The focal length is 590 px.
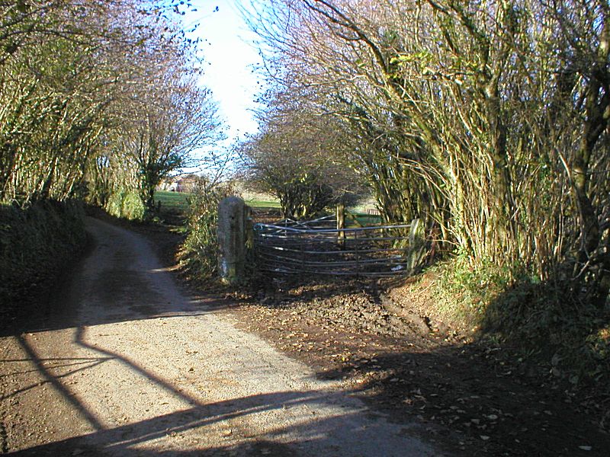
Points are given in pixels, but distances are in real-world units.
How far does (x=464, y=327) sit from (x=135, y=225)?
2587cm

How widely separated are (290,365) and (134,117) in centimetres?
1577

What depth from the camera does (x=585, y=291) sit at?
7.30 metres

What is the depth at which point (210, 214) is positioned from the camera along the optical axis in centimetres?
1420

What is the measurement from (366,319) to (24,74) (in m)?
10.2

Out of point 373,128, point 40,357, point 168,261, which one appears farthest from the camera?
point 168,261

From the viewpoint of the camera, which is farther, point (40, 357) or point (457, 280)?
point (457, 280)

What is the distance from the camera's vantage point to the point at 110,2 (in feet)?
36.7

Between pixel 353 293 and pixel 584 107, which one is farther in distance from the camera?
pixel 353 293

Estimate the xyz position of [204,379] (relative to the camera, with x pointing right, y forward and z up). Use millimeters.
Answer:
(-1093, 6379, -1649)

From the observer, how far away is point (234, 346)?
25.7 feet

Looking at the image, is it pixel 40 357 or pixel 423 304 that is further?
pixel 423 304

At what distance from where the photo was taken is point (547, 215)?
7449 mm

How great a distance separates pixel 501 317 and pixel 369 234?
973 centimetres

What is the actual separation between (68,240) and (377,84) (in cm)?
1373

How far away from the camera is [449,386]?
6.20 m

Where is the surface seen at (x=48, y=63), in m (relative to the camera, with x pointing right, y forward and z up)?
(-6.06, 13.84, 3.90)

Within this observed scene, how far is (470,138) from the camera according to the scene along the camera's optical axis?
30.0ft

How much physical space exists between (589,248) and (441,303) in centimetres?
292

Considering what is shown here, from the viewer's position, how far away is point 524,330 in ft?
23.7

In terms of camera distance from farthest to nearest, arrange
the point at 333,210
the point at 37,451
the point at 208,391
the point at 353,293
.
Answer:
the point at 333,210, the point at 353,293, the point at 208,391, the point at 37,451

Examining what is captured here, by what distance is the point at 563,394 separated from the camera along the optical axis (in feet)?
19.5

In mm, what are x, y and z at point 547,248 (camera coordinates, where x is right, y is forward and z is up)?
(3116, 7535, -260)
